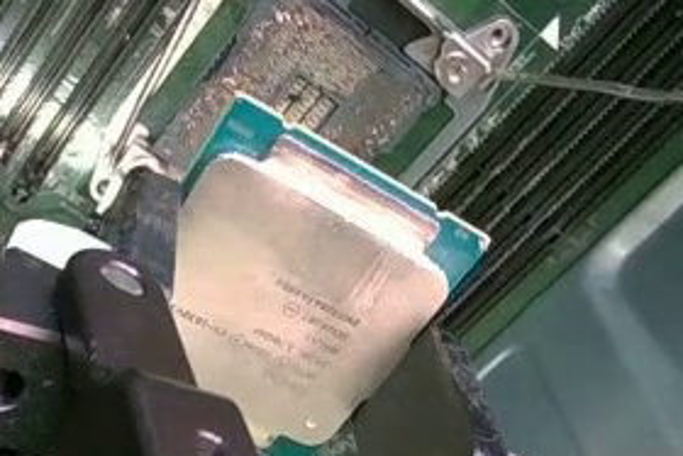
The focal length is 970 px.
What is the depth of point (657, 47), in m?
0.239
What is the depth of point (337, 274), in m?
0.145
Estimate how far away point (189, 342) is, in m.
0.150
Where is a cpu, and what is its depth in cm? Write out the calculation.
Position in the image: (301, 284)
Endpoints: (176, 219), (401, 353)
Apparent span = √((401 - 176)² + (353 - 219)²) = 262 px
Actual span ≈ 4.2 cm
Depth = focal length · actual span / apparent span = 970 · 4.2 / 262 = 15.5 cm
